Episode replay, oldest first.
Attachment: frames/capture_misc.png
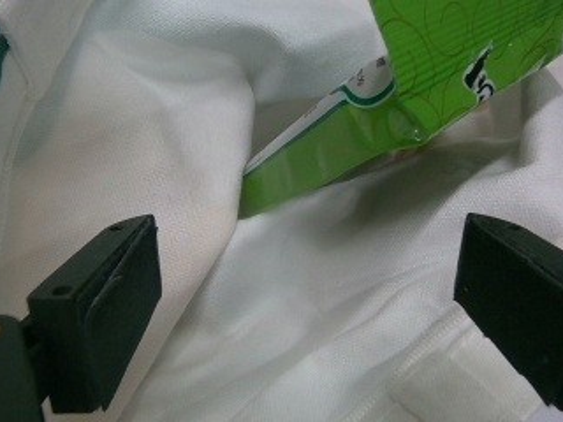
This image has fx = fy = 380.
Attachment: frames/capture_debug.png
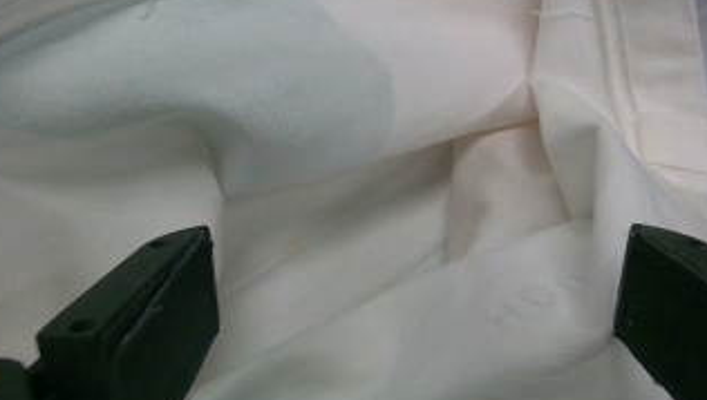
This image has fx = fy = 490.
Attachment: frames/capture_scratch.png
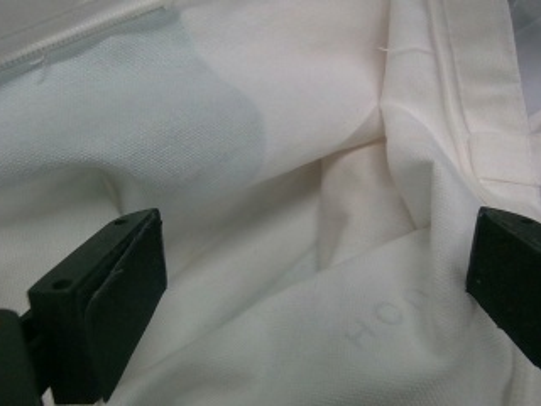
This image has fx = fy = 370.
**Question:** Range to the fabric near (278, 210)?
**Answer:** about 18.4 centimetres

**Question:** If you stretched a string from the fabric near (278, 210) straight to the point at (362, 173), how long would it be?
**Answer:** about 4.5 centimetres

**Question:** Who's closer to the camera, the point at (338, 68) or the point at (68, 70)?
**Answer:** the point at (68, 70)

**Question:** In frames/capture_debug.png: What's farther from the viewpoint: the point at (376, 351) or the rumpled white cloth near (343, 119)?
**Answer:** the rumpled white cloth near (343, 119)

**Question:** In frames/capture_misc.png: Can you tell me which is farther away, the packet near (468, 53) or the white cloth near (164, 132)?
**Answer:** the white cloth

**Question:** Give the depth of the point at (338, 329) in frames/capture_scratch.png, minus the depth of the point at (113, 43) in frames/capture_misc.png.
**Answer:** -3.7 centimetres

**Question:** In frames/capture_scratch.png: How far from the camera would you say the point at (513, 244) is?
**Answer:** about 7.5 centimetres

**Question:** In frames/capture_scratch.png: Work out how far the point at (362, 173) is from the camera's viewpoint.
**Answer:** about 17.0 centimetres

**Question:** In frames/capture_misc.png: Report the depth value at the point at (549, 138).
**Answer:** about 13.5 centimetres

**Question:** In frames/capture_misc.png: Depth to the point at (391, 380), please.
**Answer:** about 12.2 centimetres

